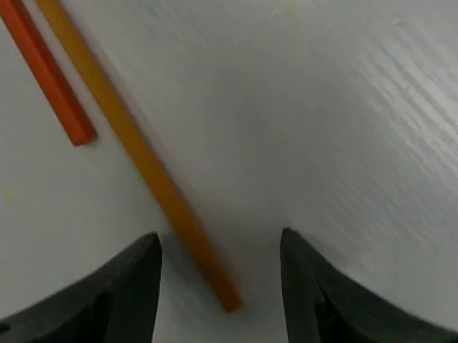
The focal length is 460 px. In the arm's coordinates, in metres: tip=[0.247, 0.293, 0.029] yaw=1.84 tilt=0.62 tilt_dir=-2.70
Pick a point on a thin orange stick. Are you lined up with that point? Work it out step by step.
Thin orange stick: pixel (72, 116)
Where the gripper would land if lowered vertically: (225, 229)
Error right in the picture ≈ -0.046 m
Error up in the picture ≈ 0.040 m
Picture right, in the arm's axes = (cos(yaw), sin(yaw)) = (cos(1.84), sin(1.84)) = (-0.266, 0.964)
Picture up, in the arm's axes = (-sin(yaw), cos(yaw)) = (-0.964, -0.266)
Move = error right * picture right + error up * picture up = -0.046 * (-0.266, 0.964) + 0.040 * (-0.964, -0.266) = (-0.026, -0.055) m
New position = tip + move = (0.247, 0.293) + (-0.026, -0.055) = (0.221, 0.238) m
Length of the move = sqrt((-0.026)^2 + (-0.055)^2) = 0.061 m
Lined up (within 0.02 m)? 0.061 >= 0.02, so no
